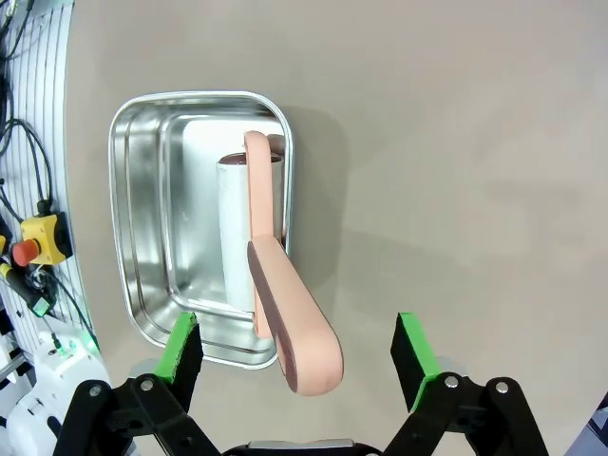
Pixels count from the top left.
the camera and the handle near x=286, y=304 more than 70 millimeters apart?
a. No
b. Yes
b
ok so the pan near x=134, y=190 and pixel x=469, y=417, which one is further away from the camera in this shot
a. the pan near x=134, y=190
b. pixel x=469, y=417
a
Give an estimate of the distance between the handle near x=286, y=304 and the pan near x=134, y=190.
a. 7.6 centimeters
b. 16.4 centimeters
b
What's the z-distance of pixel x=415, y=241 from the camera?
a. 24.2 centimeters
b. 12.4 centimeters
a
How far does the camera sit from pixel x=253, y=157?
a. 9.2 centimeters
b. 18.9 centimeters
b
